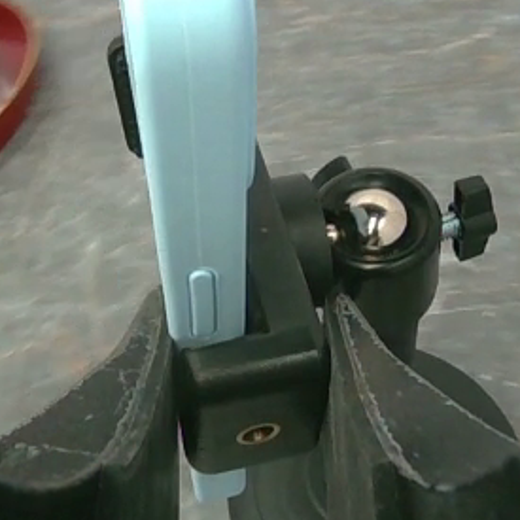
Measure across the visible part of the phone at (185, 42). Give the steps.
Physical size ≈ 1.4 cm
Edge pixels: (125, 51), (256, 32)
Apparent size = sqrt((256 - 125)^2 + (51 - 32)^2) = 132 px
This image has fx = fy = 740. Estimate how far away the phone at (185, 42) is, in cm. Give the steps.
Distance = focal length * physical size / apparent size = 740 * 1.4 / 132 = 7.8 cm
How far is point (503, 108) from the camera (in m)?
0.430
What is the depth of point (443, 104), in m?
0.442
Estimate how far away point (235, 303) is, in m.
0.108
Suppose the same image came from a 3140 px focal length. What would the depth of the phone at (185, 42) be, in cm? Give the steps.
Distance = focal length * physical size / apparent size = 3140 * 1.4 / 132 = 33.3 cm
